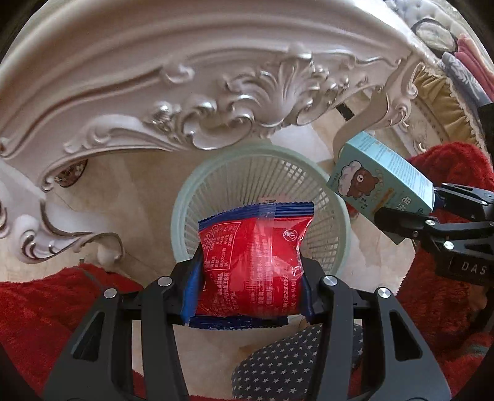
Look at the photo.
[request] I need the width of the red snack packet located at x=253, y=262.
[reply] 4.7 centimetres
